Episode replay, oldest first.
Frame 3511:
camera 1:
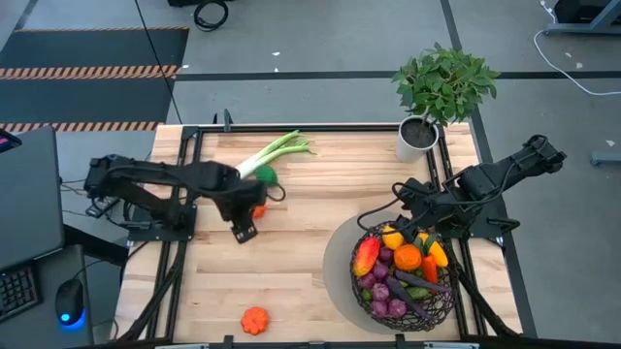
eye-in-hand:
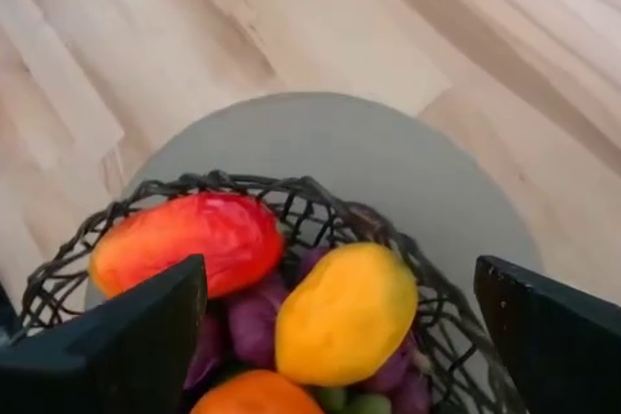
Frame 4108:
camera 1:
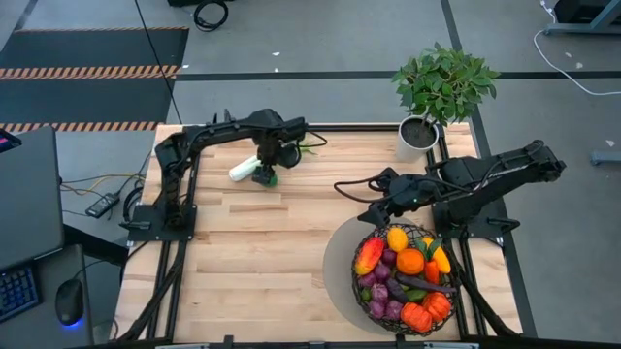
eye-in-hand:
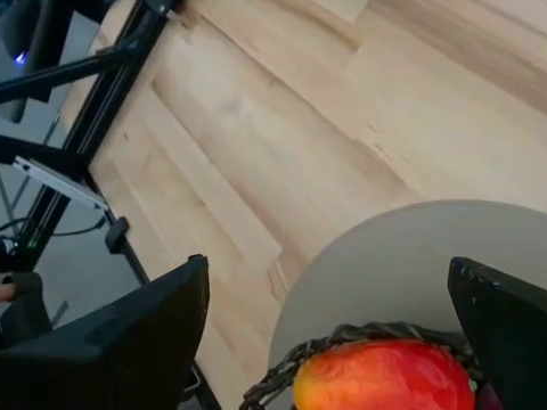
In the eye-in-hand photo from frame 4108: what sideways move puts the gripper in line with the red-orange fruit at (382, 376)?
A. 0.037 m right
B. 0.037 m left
A. 0.037 m right
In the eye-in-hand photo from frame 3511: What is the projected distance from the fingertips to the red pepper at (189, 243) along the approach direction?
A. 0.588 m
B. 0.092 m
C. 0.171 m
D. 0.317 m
B. 0.092 m
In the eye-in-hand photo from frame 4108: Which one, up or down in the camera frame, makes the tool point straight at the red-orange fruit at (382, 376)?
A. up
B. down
B. down
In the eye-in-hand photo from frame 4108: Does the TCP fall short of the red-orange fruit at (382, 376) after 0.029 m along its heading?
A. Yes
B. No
A. Yes
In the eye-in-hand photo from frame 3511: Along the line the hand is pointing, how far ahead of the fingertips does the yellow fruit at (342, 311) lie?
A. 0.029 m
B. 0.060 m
B. 0.060 m
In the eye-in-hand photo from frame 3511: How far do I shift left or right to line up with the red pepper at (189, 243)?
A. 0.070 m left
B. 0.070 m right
A. 0.070 m left
